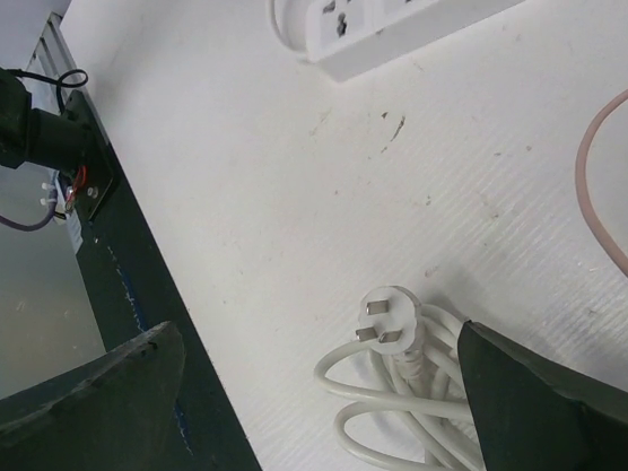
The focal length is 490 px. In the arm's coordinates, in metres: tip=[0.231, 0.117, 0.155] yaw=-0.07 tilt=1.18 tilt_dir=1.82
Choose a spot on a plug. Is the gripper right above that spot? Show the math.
Plug: at (390, 307)
Where the gripper would land: (488, 347)
Error right in the image ≈ -0.031 m
Error up in the image ≈ 0.019 m
Image right, in the arm's axes = (cos(yaw), sin(yaw)) = (cos(-0.07), sin(-0.07)) = (0.998, -0.070)
Image up, in the arm's axes = (-sin(yaw), cos(yaw)) = (0.070, 0.998)
Move = error right * image right + error up * image up = -0.031 * (0.998, -0.070) + 0.019 * (0.070, 0.998) = (-0.030, 0.021) m
New position = tip + move = (0.231, 0.117) + (-0.030, 0.021) = (0.201, 0.138) m
Length of the move = sqrt((-0.030)^2 + 0.021^2) = 0.037 m
Lined up (within 0.02 m)? 0.037 >= 0.02, so no
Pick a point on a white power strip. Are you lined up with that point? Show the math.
White power strip: at (363, 33)
Where the gripper would land: (488, 347)
Error right in the image ≈ -0.053 m
Error up in the image ≈ 0.193 m
Image right, in the arm's axes = (cos(yaw), sin(yaw)) = (cos(-0.07), sin(-0.07)) = (0.998, -0.070)
Image up, in the arm's axes = (-sin(yaw), cos(yaw)) = (0.070, 0.998)
Move = error right * image right + error up * image up = -0.053 * (0.998, -0.070) + 0.193 * (0.070, 0.998) = (-0.039, 0.196) m
New position = tip + move = (0.231, 0.117) + (-0.039, 0.196) = (0.192, 0.313) m
Length of the move = sqrt((-0.039)^2 + 0.196^2) = 0.200 m
Lined up (within 0.02 m)? 0.200 >= 0.02, so no
